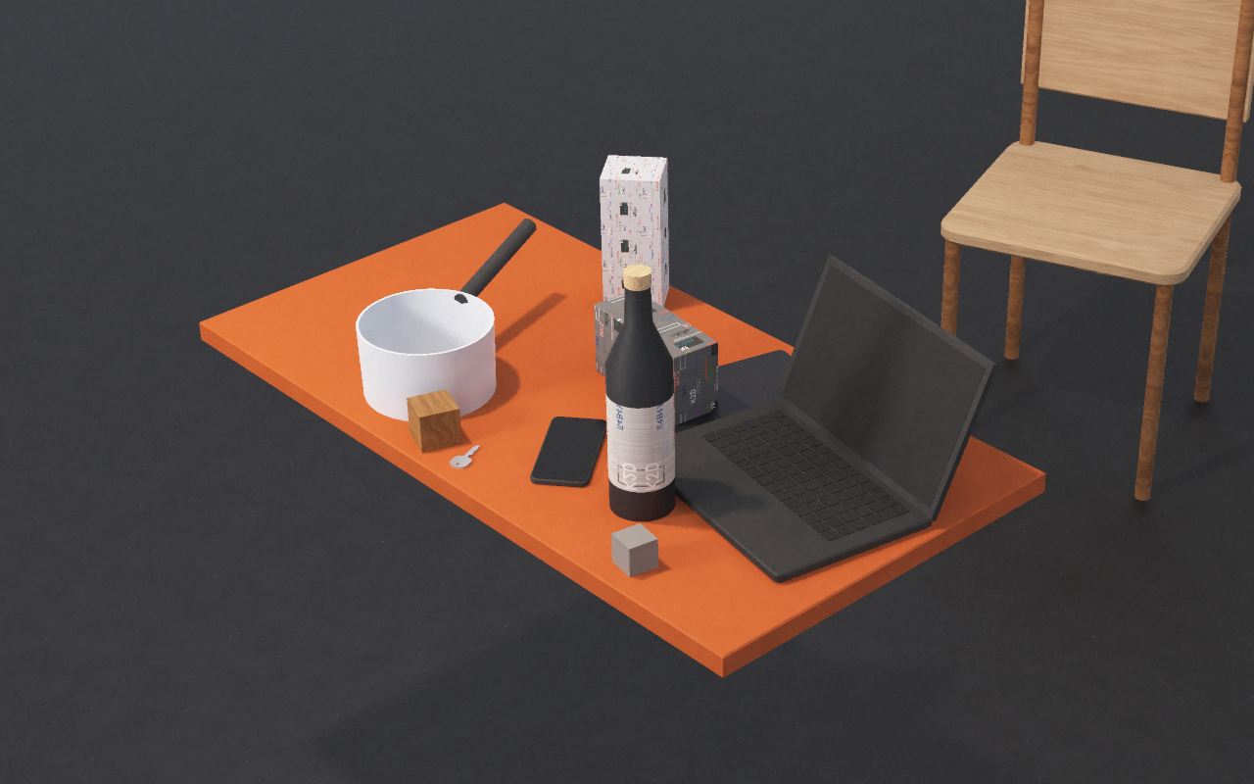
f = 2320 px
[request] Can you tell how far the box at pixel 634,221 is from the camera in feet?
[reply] about 9.8 ft
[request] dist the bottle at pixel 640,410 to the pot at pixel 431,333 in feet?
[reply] about 1.6 ft
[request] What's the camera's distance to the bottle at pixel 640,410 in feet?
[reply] about 8.4 ft
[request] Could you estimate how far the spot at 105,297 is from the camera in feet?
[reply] about 16.0 ft
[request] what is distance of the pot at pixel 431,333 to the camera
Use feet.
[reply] about 9.7 ft
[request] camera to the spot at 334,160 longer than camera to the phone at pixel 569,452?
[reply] yes
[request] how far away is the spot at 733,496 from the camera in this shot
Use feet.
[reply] about 8.7 ft
